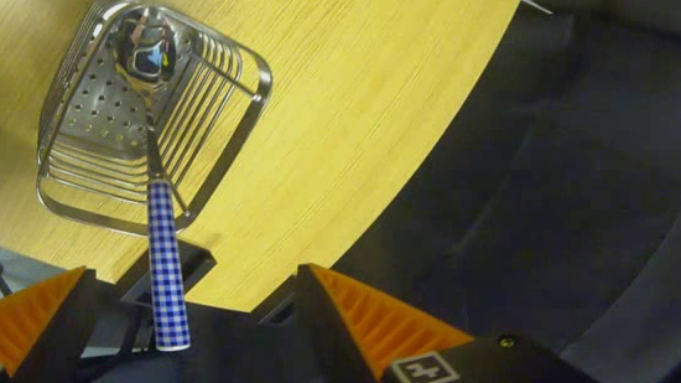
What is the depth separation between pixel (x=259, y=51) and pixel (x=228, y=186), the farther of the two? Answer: 5.9 cm.
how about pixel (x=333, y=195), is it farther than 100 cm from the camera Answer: Nope.
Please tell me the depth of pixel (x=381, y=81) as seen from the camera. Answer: 36.8 cm.
